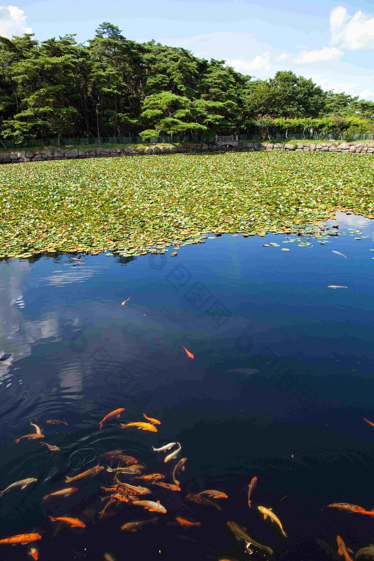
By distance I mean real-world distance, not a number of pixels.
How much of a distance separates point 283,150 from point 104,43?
825 inches

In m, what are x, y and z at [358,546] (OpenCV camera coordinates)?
(0.97, 1.51, 1.89)

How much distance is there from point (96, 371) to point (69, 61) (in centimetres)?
3289

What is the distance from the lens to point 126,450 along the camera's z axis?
2469 mm

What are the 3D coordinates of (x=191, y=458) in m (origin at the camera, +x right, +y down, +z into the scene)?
(0.03, 1.28, 2.40)

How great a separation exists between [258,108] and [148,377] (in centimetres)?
4754

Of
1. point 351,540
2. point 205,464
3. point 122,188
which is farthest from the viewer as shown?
point 122,188

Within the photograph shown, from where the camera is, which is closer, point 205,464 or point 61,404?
point 205,464

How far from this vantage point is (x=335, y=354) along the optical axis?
349cm

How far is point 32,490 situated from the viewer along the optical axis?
2.23m

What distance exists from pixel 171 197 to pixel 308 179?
6.38 metres

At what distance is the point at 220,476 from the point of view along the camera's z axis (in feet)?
7.45

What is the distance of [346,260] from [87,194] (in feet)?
28.4

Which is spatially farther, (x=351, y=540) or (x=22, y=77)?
(x=22, y=77)

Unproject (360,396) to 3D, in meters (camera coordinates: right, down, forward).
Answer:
(1.54, 1.03, 2.95)

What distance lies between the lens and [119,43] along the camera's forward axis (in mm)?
32875

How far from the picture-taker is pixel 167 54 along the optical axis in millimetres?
38969

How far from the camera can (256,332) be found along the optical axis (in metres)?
3.88

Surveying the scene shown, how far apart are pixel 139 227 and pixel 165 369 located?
16.2 feet

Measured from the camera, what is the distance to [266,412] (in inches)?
110

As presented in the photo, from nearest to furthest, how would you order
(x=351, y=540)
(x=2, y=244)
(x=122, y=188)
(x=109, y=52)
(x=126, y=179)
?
1. (x=351, y=540)
2. (x=2, y=244)
3. (x=122, y=188)
4. (x=126, y=179)
5. (x=109, y=52)

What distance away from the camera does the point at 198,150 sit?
33.8 m

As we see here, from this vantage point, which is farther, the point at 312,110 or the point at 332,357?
the point at 312,110
